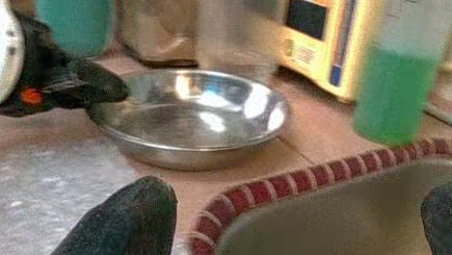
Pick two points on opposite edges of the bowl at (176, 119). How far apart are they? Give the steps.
Real span ≈ 14.5 cm
Endpoints: (90, 117), (284, 122)
Span in pixels = √((284 - 90)² + (122 - 117)²) = 194 px
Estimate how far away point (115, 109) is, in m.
0.335
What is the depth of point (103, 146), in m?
0.298
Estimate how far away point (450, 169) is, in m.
0.398
